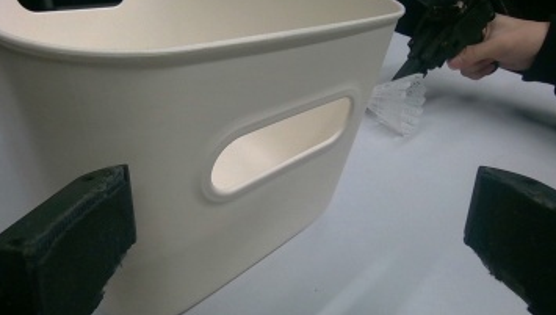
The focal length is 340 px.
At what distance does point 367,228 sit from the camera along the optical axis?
25.6 cm

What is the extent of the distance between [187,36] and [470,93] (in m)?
0.40

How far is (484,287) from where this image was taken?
22.7 centimetres

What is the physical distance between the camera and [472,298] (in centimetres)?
21.8

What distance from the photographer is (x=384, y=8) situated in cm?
19.1

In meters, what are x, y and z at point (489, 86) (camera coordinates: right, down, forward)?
(0.323, -0.108, 0.525)

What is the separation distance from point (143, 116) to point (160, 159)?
0.057ft

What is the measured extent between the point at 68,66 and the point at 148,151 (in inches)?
1.30

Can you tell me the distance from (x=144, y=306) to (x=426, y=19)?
1.373 feet

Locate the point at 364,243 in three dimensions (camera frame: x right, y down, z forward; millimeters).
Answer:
(61, 61, 243)

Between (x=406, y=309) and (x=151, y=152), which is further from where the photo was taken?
(x=406, y=309)

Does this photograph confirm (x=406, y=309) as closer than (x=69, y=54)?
No

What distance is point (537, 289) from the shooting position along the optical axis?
0.226 ft

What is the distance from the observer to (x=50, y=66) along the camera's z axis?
88 mm

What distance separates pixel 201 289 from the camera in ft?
0.60

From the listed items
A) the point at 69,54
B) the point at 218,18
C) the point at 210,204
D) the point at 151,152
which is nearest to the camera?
the point at 69,54

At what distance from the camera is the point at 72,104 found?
0.310ft

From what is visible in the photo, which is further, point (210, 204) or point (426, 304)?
point (426, 304)

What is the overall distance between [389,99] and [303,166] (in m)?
0.24

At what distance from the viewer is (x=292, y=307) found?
196 millimetres

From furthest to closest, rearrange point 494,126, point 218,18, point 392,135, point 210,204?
point 494,126, point 392,135, point 218,18, point 210,204

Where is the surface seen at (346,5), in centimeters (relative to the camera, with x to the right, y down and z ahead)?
(4.2, -9.3, 20.7)

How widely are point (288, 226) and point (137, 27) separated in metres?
0.25
